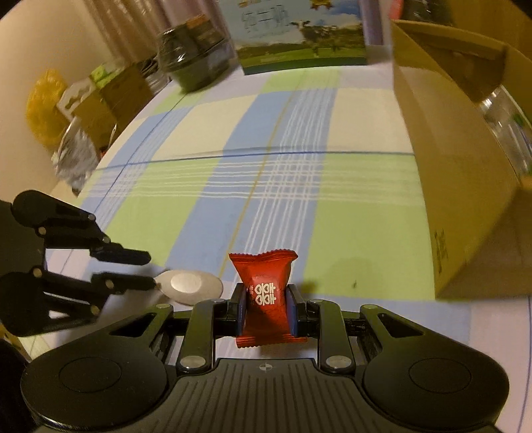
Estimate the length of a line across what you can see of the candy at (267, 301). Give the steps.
Real span ≈ 5.3 cm
Edge pixels: (263, 253), (271, 343)
Span in the image = √((271 - 263)² + (343 - 253)²) = 90 px
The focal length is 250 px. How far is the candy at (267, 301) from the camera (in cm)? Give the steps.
Depth = focal length · real span / span in the image = 250 · 5.3 / 90 = 14.7 cm
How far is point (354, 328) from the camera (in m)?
0.084
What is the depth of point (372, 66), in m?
0.389
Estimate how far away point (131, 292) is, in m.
0.241
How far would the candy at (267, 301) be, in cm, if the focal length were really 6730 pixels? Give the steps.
Depth = focal length · real span / span in the image = 6730 · 5.3 / 90 = 396.3 cm
